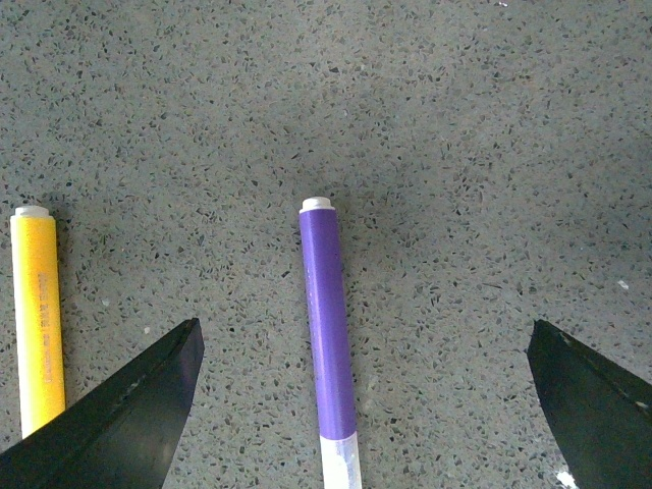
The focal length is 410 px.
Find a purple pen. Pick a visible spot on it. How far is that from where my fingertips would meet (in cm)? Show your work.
Where the fingertips would meet: at (361, 336), depth ≈ 10.2 cm
Purple pen: at (328, 330), depth ≈ 16.1 cm
Forward = object depth − fingertip depth = 16.1 − 10.2 = 5.9 cm
Right of the fingertips ≈ -0.8 cm
Down from the fingertips ≈ 1.0 cm
Total distance = √(forward² + right² + down²) = √(5.9² + (-0.8)² + 1.0²) = 6.0 cm
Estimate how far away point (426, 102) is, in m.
0.175
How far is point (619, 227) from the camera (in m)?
0.168
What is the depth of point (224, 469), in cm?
16.6
